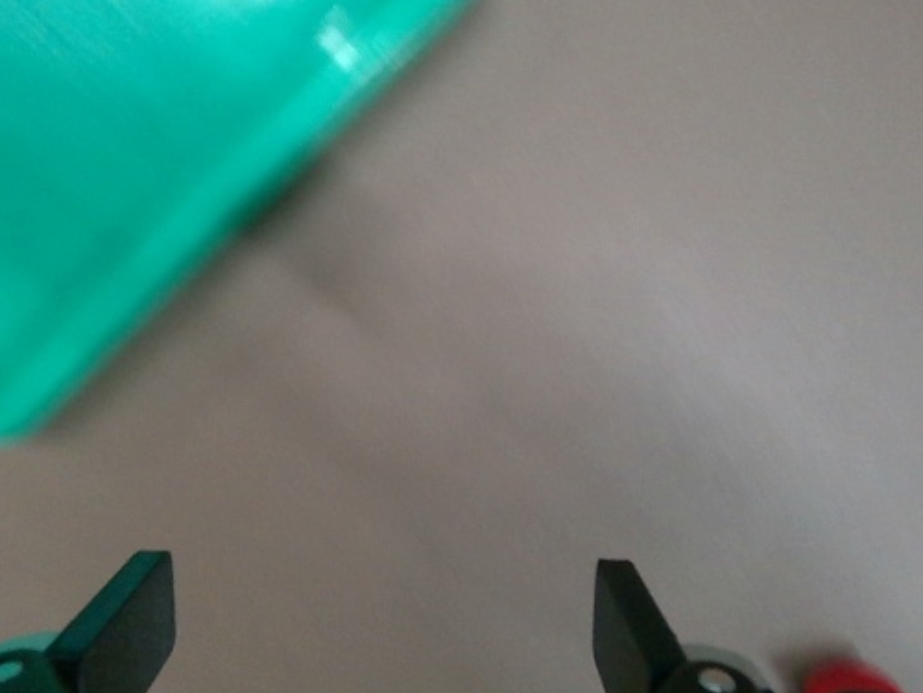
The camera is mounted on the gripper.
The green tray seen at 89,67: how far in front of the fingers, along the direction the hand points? 8.5 centimeters from the fingertips.
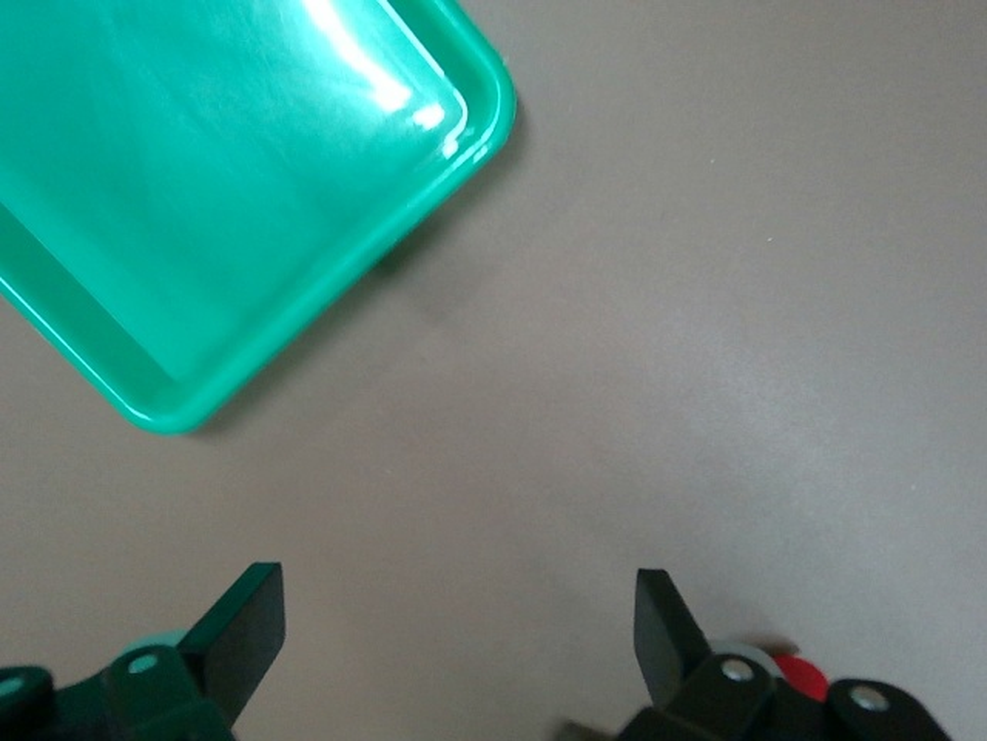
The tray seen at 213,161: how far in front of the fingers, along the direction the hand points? 14.3 centimeters from the fingertips.
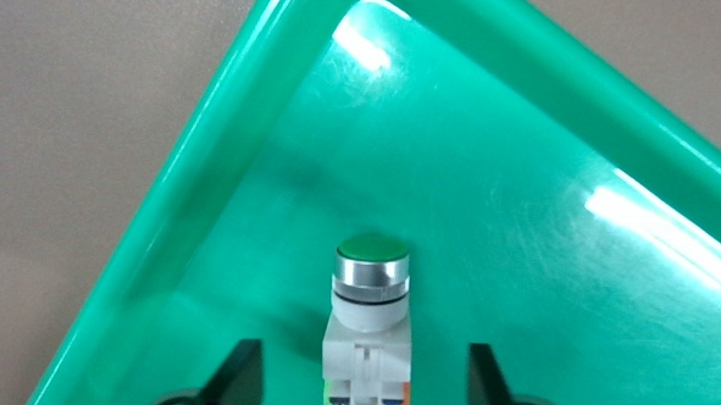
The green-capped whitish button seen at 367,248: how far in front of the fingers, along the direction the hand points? 1.2 centimeters from the fingertips.
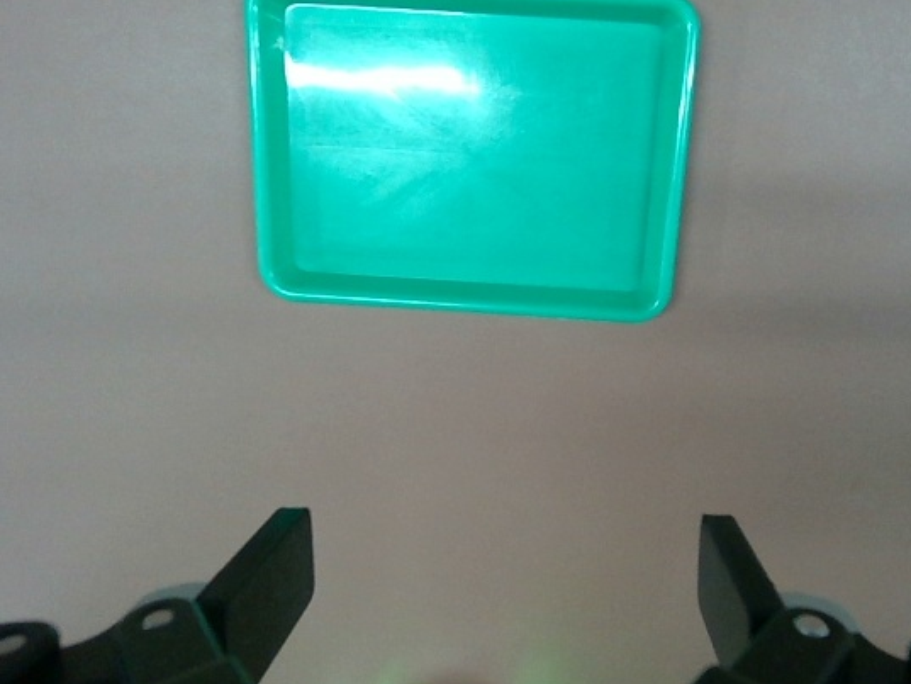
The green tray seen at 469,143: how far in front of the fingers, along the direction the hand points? 38.0 centimeters from the fingertips.
